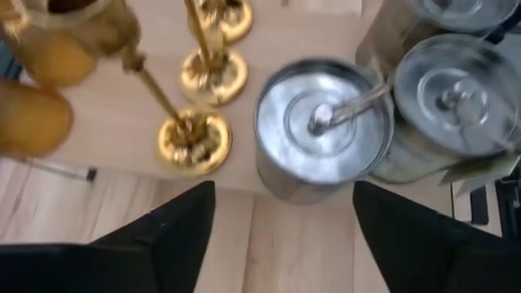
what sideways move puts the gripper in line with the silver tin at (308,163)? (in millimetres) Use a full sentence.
The arm's lateral step to align the jaws with the silver tin at (308,163) is 14 millimetres to the right.
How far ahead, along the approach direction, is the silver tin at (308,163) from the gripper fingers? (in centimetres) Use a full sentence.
Along the tool axis, the silver tin at (308,163) sits beyond the tool tip by 3.3 centimetres.
